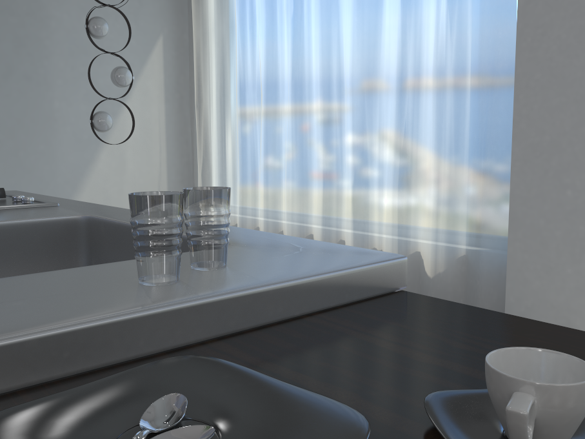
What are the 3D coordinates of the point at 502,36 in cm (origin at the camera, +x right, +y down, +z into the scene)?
(109, -95, 301)

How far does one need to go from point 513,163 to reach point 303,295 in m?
2.46

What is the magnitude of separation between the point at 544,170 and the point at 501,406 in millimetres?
2665

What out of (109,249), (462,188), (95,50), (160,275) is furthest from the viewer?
(95,50)

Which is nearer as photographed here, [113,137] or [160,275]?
[160,275]

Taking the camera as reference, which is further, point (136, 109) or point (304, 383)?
point (136, 109)

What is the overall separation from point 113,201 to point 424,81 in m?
2.96

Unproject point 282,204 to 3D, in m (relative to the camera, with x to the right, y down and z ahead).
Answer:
(-0.08, -0.11, 4.53)

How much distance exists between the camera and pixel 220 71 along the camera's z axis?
16.1 feet

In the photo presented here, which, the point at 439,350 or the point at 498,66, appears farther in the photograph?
the point at 498,66

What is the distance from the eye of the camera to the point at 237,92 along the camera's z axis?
4.73 meters

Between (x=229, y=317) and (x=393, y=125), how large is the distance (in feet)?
9.90

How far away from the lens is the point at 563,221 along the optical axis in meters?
2.79

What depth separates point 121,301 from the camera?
0.67 m

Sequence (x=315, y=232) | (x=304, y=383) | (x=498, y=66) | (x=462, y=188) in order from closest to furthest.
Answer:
(x=304, y=383)
(x=498, y=66)
(x=462, y=188)
(x=315, y=232)

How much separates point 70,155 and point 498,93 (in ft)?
11.2

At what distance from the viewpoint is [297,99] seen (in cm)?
422

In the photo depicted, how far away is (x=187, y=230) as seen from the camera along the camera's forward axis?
0.84m

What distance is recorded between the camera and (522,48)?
9.40 ft

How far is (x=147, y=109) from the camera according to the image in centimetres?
520

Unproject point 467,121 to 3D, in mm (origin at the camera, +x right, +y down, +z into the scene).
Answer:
(992, -558, 3264)

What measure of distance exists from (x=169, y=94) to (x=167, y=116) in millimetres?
206

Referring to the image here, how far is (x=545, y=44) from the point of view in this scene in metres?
2.78
